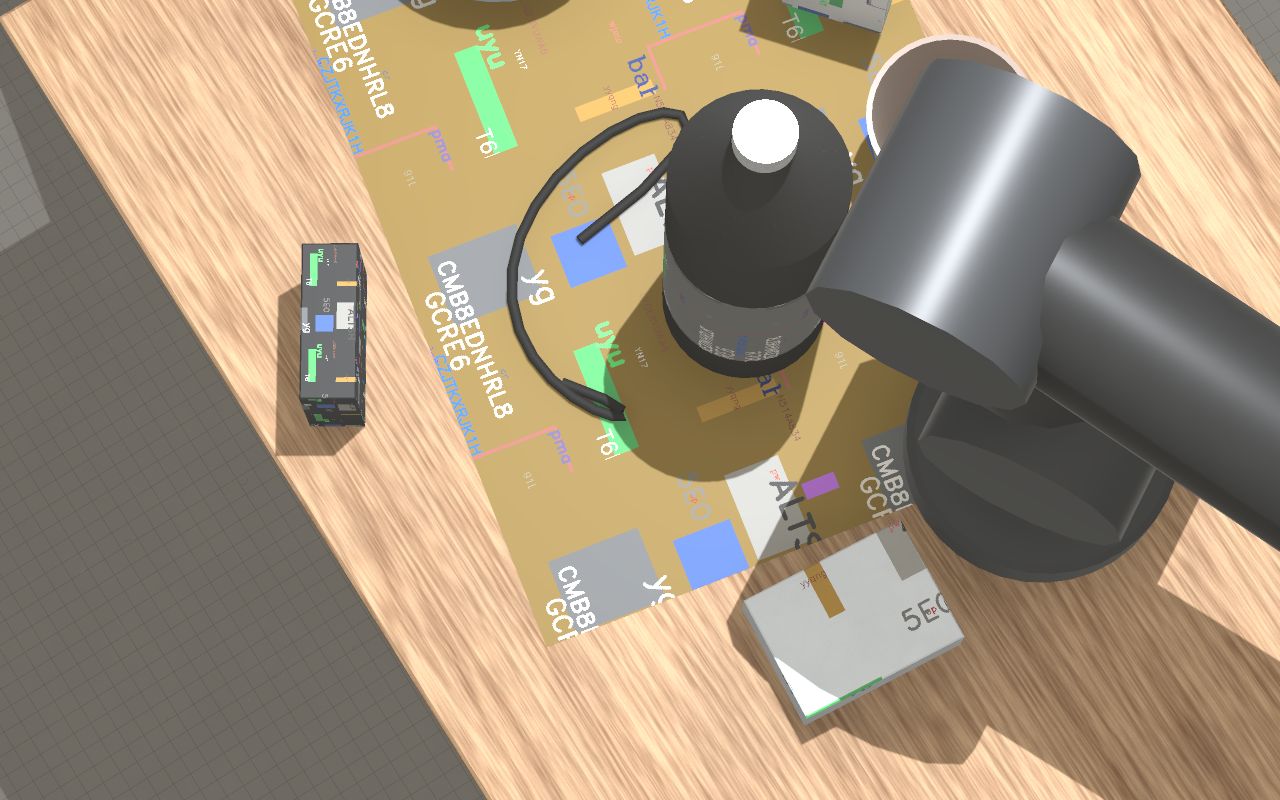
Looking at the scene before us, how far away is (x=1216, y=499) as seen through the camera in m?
1.655

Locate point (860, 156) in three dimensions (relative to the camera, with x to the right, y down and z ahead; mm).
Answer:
(118, -130, 2019)

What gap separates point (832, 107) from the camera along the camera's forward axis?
202.4cm

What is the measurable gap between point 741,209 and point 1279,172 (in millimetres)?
409

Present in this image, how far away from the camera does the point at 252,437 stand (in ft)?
9.133

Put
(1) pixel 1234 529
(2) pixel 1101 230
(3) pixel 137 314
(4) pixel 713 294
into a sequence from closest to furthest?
(2) pixel 1101 230
(4) pixel 713 294
(1) pixel 1234 529
(3) pixel 137 314

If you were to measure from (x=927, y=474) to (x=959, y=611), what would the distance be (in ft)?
0.252

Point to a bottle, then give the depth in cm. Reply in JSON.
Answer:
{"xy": [750, 229], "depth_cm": 174.5}

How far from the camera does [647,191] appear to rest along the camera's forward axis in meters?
2.010

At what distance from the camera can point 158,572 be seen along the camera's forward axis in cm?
276.2

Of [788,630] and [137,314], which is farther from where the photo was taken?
[137,314]

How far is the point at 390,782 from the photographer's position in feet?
8.955

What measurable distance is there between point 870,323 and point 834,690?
32.3 cm

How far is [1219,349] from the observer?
5.354 feet

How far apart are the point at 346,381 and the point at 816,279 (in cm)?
34.7

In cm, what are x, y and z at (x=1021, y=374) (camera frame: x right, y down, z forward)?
(16.6, -1.1, 163.6)

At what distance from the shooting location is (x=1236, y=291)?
6.573 feet

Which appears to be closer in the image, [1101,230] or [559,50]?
[1101,230]
